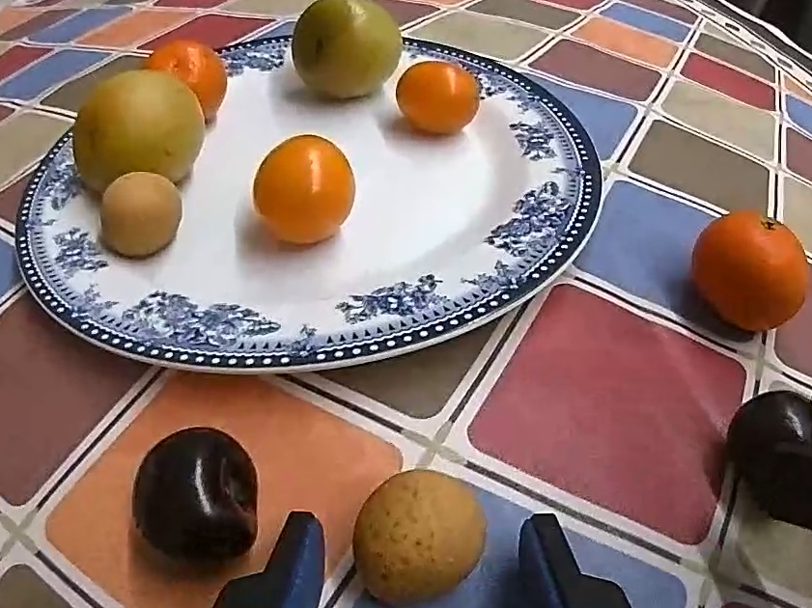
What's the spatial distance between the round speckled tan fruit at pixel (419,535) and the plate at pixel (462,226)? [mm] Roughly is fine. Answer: Approximately 114 millimeters.
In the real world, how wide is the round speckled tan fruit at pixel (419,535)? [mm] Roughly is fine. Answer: Around 26 millimeters, I'd say.
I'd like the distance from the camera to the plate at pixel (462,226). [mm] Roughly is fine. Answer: Around 189 millimeters.
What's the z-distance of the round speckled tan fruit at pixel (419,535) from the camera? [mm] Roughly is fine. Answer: The camera is 108 millimeters from the round speckled tan fruit at pixel (419,535).
